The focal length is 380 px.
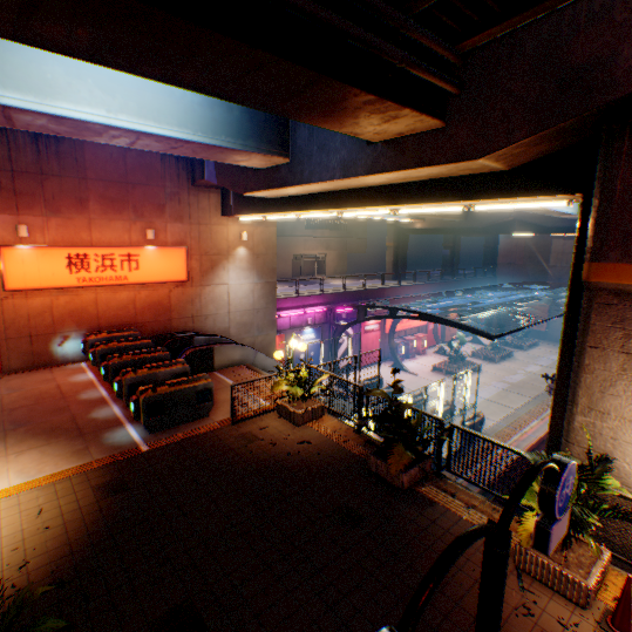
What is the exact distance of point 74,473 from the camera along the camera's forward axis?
8470 millimetres

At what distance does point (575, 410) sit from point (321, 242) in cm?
5065

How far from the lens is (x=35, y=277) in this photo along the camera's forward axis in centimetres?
1423

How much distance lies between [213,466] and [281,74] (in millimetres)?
8022

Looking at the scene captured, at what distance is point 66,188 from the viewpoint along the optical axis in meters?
14.5

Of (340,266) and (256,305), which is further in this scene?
(340,266)

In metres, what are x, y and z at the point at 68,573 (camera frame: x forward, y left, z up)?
(6.03, 3.84, -4.01)

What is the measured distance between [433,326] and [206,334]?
27.7 m

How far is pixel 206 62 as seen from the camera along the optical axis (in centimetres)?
530

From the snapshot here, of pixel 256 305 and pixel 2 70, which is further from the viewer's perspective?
pixel 256 305

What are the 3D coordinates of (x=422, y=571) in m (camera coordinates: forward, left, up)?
(6.09, -1.72, -4.10)

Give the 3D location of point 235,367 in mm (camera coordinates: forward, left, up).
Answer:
(15373, 3263, -2077)

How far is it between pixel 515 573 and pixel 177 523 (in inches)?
230

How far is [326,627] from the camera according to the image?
522 centimetres

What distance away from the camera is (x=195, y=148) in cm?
1054

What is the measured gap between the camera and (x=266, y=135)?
1110 cm

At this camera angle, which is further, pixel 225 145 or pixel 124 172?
pixel 124 172

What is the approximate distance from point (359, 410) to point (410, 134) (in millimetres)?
7093

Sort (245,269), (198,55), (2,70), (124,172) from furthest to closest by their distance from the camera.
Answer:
(245,269) > (124,172) > (2,70) > (198,55)

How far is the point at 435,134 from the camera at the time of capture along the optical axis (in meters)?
7.87

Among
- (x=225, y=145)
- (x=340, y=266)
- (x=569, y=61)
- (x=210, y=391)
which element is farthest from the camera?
(x=340, y=266)

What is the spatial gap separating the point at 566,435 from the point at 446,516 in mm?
2830

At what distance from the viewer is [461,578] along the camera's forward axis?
5.97 m
